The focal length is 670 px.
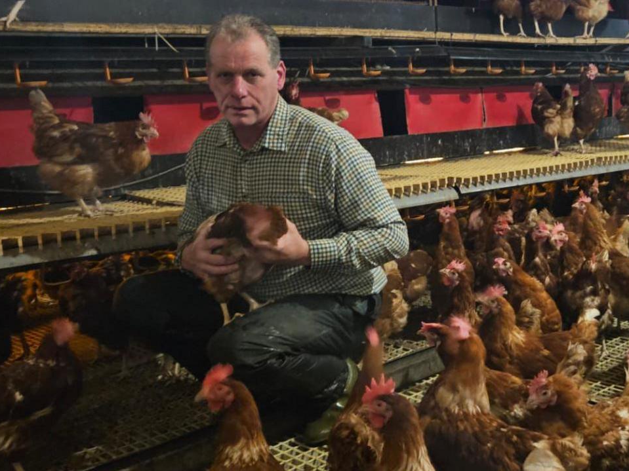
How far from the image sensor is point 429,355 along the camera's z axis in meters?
3.35

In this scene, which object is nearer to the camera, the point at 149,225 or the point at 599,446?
the point at 599,446

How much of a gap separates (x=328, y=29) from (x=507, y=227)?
175 centimetres

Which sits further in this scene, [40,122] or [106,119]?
[106,119]

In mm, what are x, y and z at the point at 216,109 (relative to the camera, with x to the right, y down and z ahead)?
(-616, -793, 4185)

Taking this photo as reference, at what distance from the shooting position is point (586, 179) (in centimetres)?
614

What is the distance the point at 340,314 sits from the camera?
8.20 ft

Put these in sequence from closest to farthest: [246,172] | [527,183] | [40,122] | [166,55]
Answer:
[246,172] → [40,122] → [166,55] → [527,183]

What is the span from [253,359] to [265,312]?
178 mm

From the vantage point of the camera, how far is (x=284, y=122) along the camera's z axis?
7.95ft

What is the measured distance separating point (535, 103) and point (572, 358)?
3.76m

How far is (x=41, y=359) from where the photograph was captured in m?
2.44

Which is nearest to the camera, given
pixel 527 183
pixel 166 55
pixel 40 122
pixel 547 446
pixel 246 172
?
pixel 547 446

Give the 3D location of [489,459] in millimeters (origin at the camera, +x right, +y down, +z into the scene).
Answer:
(537, 689, 2061)

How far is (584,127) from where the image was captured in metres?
5.98

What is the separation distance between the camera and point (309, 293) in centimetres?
250

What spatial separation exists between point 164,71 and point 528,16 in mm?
3751

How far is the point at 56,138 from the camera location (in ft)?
9.55

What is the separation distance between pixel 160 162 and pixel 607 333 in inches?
110

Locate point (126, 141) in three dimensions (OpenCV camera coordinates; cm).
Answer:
(-84, -42, 297)

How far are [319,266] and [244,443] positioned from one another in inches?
24.6

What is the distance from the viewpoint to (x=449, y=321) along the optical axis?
2.44 meters

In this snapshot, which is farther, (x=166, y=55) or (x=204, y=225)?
(x=166, y=55)
